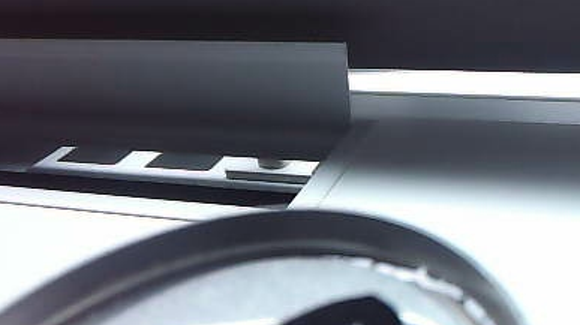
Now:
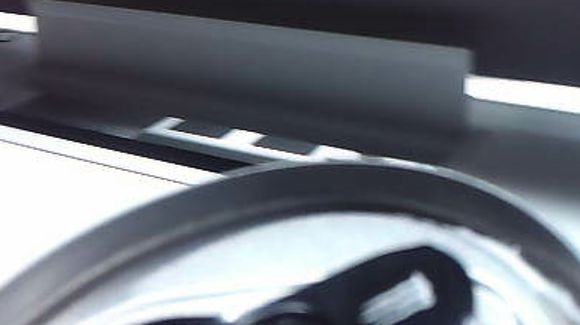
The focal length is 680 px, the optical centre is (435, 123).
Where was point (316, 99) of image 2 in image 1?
[204, 110]
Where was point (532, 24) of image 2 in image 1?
[401, 15]
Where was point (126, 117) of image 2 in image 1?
[11, 150]
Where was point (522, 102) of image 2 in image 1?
[404, 90]
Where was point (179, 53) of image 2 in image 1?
[60, 80]
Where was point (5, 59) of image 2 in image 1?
out of view
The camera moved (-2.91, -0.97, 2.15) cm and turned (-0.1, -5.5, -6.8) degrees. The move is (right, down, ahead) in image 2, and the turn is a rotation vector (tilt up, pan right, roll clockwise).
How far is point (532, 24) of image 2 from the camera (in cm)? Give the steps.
Same point in image 1: (401, 15)
Lens distortion: small
Corrected for the turn = (401, 15) rotated by (0.1, 5.5, 6.8) degrees = (479, 14)
Disparity in x = 479 - 532 = -53 px
Pixels from centre = 479 - 435 = 44 px
Depth = (focal length * move right - pixels from centre * move ahead) / disparity = (680 * (-2.91) - 44 * 2.15) / (-53) = (-1978.8 - 94.6) / (-53) = -2073.4 / (-53) = 39.1 cm
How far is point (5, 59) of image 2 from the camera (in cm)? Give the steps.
Same point in image 1: out of view, so can't triangulate
Estimated depth ~ 56.5 cm
